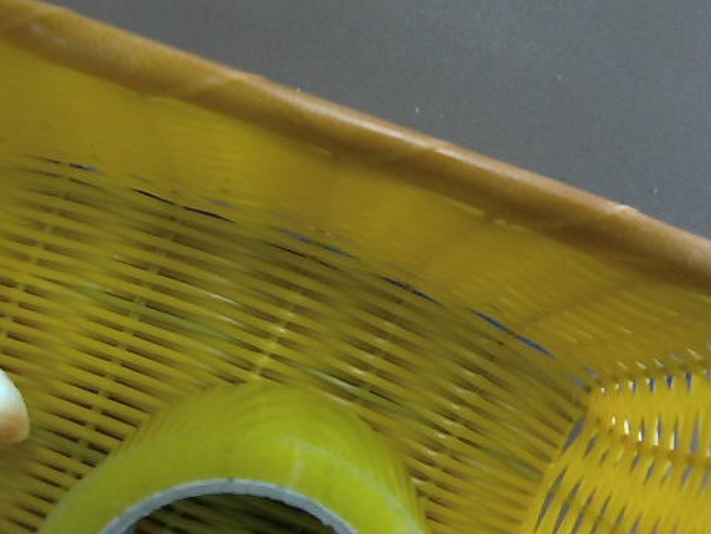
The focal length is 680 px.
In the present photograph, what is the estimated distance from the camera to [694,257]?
0.498ft

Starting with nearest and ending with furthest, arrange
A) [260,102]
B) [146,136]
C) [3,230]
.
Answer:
[260,102], [146,136], [3,230]

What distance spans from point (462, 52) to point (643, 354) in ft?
0.349

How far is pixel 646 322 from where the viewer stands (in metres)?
0.176

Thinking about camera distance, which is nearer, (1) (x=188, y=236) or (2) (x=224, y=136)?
(2) (x=224, y=136)

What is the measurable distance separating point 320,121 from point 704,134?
0.449 ft

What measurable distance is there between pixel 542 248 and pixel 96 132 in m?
0.118

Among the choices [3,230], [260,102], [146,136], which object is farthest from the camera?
[3,230]

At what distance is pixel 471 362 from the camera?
0.209 meters

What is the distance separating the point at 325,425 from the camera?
17.6 cm

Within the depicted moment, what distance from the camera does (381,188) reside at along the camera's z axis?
6.40 inches

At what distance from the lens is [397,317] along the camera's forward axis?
209 millimetres

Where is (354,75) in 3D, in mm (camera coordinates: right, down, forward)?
(0, -60, 218)

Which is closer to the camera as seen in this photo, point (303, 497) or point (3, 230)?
point (303, 497)

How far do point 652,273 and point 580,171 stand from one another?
6.9 centimetres

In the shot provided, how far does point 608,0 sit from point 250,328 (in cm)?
15.2

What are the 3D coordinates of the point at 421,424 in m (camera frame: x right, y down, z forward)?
(0.020, 0.048, 0.209)

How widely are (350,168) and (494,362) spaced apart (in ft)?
0.277

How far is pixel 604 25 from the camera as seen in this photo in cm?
21.9

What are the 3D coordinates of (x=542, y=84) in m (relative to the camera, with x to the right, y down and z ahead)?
(0.059, -0.057, 0.219)

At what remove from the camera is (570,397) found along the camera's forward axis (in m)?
0.209

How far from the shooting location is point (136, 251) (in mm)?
207

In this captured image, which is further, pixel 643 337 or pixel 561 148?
pixel 561 148
